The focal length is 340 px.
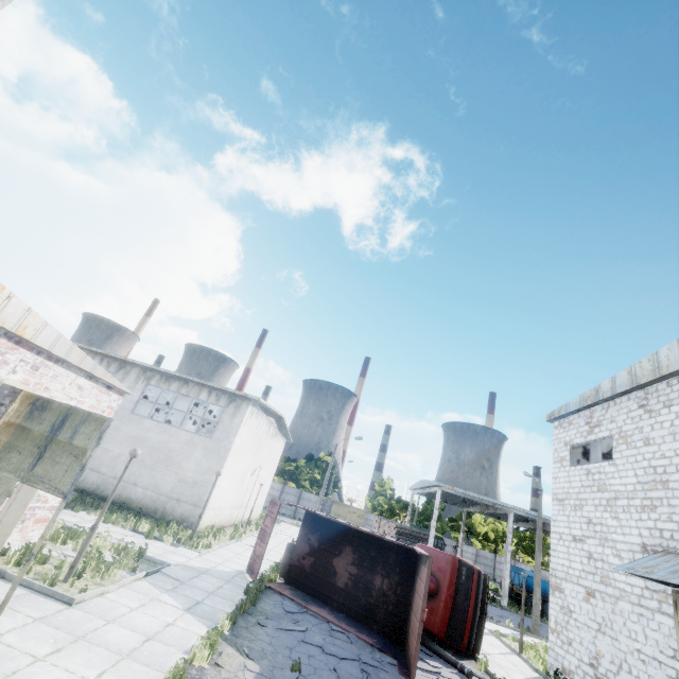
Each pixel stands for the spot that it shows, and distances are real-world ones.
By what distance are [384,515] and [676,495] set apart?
60808 mm

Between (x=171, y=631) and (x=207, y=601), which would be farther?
(x=207, y=601)

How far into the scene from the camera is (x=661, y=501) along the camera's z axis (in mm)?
11289

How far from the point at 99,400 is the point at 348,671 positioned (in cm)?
1066

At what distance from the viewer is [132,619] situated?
8047 millimetres

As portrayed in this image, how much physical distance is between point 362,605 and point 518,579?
2974cm

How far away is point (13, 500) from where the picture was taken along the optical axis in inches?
293

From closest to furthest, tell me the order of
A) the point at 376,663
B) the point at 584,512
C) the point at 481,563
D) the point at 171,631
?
1. the point at 171,631
2. the point at 376,663
3. the point at 584,512
4. the point at 481,563

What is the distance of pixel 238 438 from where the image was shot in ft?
70.0

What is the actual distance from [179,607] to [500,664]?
1293cm

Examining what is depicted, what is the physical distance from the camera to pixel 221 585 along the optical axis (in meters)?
12.2

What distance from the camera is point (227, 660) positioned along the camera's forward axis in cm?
757

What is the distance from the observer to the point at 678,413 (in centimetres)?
1153

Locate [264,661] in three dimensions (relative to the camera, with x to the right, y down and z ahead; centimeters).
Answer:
(-178, 768, 809)

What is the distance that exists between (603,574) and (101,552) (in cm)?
1744

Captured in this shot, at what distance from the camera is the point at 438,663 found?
11.6 meters

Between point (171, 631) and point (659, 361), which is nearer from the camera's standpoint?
point (171, 631)

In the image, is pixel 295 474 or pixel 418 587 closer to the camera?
pixel 418 587

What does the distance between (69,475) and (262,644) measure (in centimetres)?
651

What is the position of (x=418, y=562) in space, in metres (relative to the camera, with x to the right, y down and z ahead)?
(2.88, 8.15, 12.38)

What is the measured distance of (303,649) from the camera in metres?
9.35

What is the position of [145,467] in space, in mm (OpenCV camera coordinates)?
(-11460, 7567, 20094)

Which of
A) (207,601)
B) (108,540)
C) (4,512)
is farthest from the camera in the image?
(108,540)
